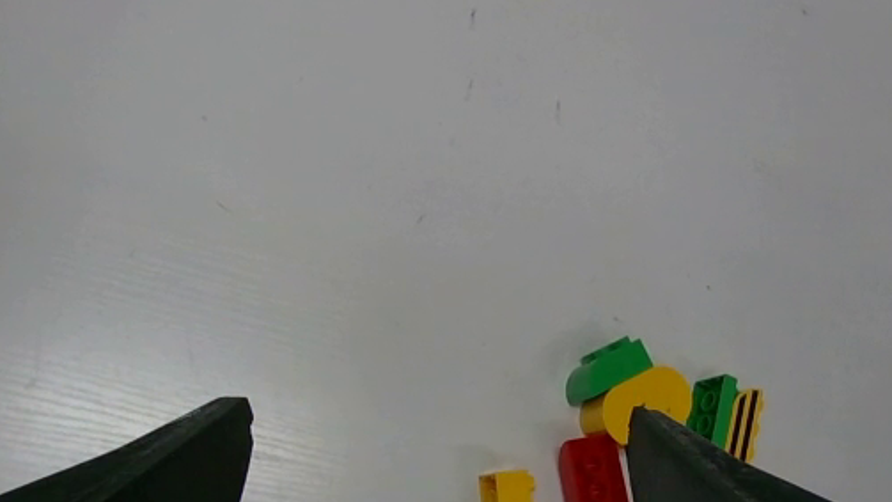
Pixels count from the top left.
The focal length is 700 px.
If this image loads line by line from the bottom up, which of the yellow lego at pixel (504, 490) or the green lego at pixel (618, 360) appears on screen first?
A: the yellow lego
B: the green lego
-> A
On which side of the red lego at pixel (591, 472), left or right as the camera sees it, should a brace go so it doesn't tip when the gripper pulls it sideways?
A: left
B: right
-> A
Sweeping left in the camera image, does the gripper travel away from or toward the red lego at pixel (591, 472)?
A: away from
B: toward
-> A
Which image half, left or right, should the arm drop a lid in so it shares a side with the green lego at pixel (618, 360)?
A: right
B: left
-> A
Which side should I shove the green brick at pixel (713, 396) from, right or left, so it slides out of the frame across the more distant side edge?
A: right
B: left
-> A
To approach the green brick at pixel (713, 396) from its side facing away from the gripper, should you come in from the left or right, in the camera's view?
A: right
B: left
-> A
